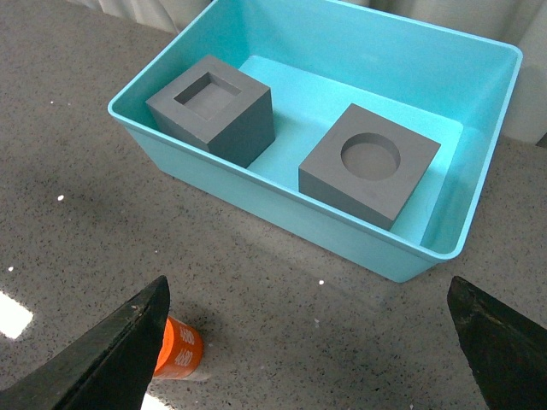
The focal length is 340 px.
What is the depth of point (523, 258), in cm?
32.5
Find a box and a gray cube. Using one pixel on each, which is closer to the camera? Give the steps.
Box: at (326, 55), depth ~ 42.2 cm
Gray cube: at (215, 108), depth ~ 34.7 cm
Compare the depths: 34.7 < 42.2
Closer: gray cube
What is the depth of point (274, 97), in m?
0.44
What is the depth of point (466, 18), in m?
0.34
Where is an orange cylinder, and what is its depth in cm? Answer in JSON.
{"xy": [179, 358], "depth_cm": 24.9}
